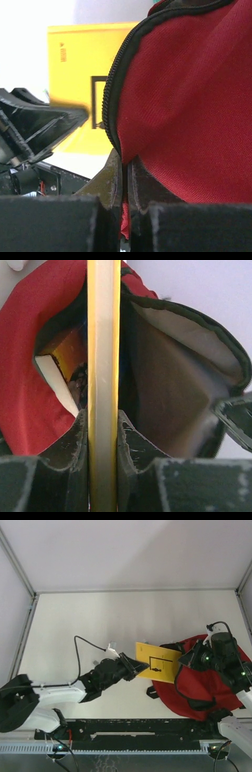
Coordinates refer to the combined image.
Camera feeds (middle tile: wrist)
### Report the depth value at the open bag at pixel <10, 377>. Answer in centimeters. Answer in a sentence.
The open bag at pixel <10, 377> appears at a camera distance of 20.2 centimeters.

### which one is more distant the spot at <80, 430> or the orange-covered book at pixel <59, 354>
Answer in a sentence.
Comparing the spot at <80, 430> with the orange-covered book at pixel <59, 354>, the object at greater depth is the orange-covered book at pixel <59, 354>.

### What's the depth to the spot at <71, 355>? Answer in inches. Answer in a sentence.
Along the camera's viewing axis, the spot at <71, 355> is 12.0 inches out.

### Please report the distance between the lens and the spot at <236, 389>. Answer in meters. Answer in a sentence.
The depth of the spot at <236, 389> is 0.236 meters.

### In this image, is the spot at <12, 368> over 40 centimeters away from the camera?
no

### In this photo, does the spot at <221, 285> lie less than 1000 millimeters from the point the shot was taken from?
yes

